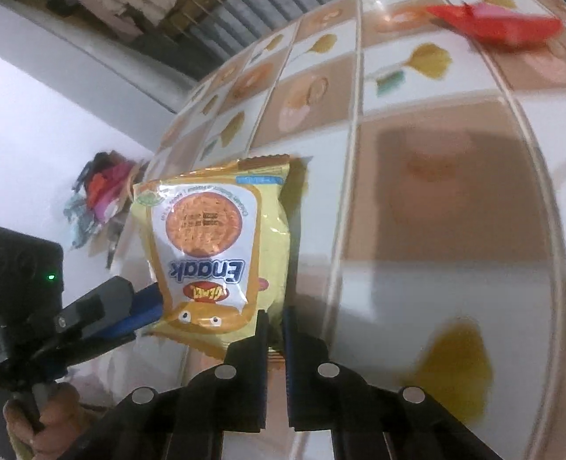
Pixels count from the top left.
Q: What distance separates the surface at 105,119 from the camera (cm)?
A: 97.5
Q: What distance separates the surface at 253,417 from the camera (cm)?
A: 5.9
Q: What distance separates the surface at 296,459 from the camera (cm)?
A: 9.4
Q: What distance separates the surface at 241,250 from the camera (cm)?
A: 13.4
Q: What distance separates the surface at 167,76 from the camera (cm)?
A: 121.9
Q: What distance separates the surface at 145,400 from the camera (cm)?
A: 5.7
